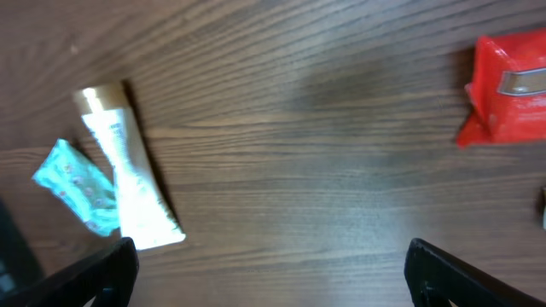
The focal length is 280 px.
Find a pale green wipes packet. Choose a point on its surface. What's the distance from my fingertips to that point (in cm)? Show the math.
Where the fingertips would meet: at (269, 253), depth ~ 9.5 cm
Pale green wipes packet: at (69, 175), depth ~ 34.2 cm
Forward = object depth - fingertip depth = 34.2 - 9.5 = 24.7 cm
Right of the fingertips ~ -25.1 cm
Down from the fingertips ~ -0.6 cm
Total distance = sqrt(forward**2 + right**2 + down**2) = sqrt(24.7**2 + (-25.1)**2 + (-0.6)**2) = 35.2 cm
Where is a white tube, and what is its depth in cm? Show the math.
Location: (148, 224)
Edges: (91, 88), (158, 245)
Apparent size = sqrt((158 - 91)**2 + (245 - 88)**2) = 171 px
True size ~ 20.5 cm
Distance from the camera = focal length * true size / apparent size = 280 * 20.5 / 171 = 33.6 cm
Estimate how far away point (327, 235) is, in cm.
30.5
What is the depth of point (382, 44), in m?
0.226
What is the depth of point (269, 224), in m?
0.322
